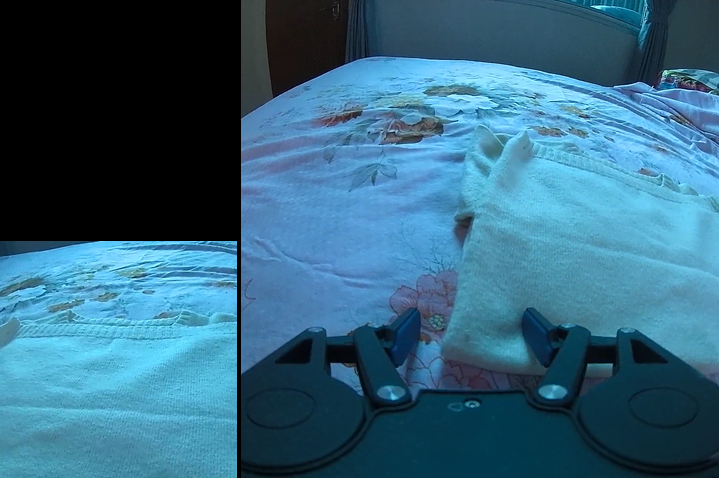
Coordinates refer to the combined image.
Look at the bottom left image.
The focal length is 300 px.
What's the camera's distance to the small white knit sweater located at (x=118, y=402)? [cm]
It's roughly 23.9 cm from the lens.
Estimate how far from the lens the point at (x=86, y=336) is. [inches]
About 14.4 in.
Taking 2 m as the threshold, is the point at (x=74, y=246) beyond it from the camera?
no
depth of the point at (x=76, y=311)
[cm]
44.7 cm.
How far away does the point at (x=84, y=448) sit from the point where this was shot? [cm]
It's about 20.3 cm away.
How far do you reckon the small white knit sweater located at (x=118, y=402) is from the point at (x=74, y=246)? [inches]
Somewhere around 41.8 in.
